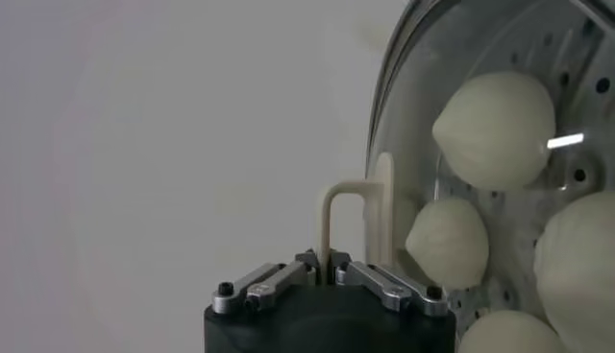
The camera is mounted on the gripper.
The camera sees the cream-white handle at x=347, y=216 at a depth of 0.519 m.
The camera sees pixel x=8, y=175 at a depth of 0.497 m.
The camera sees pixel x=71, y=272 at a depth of 0.483 m.
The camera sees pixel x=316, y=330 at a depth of 0.130 m.
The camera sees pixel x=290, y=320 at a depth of 0.139 m.
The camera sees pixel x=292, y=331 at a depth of 0.130 m.
